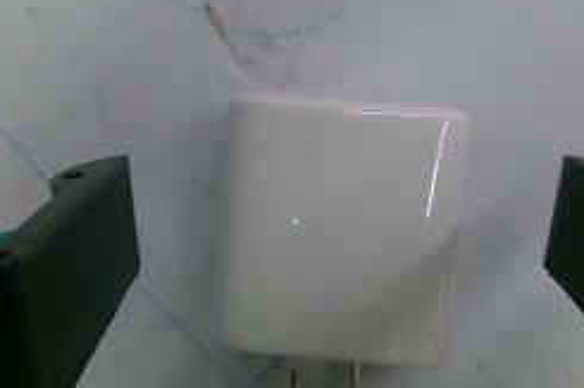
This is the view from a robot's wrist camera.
<question>What's the white plug-in charger block at x=342, y=184's width?
A) 7.0 cm B) 2.7 cm C) 11.3 cm D) 4.4 cm</question>
<answer>D</answer>
<question>So how far away from us is the white plug-in charger block at x=342, y=184 in this picture?
A) 5.6 cm B) 9.6 cm C) 16.5 cm</question>
<answer>B</answer>
